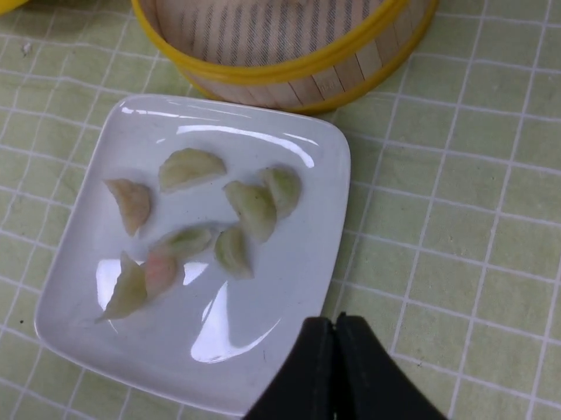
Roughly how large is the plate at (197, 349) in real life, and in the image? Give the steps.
True span ≈ 23.9 cm
Edge pixels: (151, 392), (246, 106)
Span in the image = sqrt((246 - 151)^2 + (392 - 106)^2) = 301 px
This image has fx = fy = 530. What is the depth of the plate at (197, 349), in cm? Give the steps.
Distance from the camera = focal length * true span / span in the image = 530 * 23.9 / 301 = 42.1 cm
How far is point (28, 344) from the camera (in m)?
0.46
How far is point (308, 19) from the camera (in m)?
0.45
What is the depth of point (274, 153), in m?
0.44
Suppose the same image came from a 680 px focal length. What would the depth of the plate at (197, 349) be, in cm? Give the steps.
Distance from the camera = focal length * true span / span in the image = 680 * 23.9 / 301 = 54.0 cm
